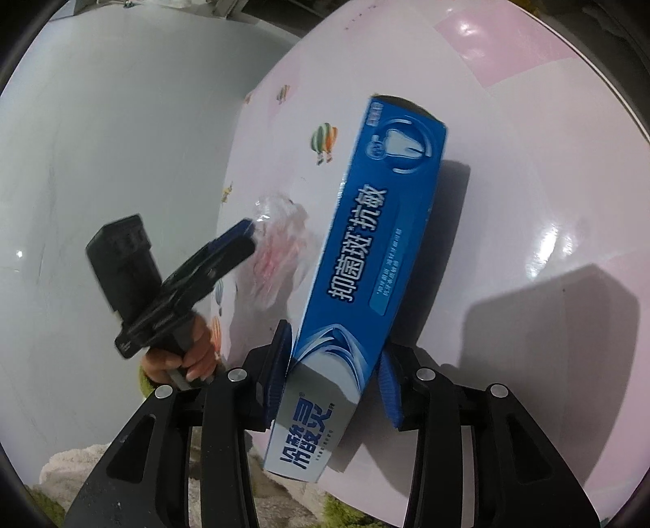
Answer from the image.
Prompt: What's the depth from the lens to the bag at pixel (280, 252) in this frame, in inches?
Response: 9.1 inches

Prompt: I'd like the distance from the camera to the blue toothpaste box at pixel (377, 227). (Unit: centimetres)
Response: 8.3 centimetres

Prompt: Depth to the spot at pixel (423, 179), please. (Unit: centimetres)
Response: 7.9 centimetres

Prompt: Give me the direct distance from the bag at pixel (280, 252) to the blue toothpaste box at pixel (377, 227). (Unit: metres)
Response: 0.162 metres

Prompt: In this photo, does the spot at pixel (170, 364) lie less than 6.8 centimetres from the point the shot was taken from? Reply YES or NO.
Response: NO

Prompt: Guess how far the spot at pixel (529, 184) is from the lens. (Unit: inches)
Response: 2.9 inches

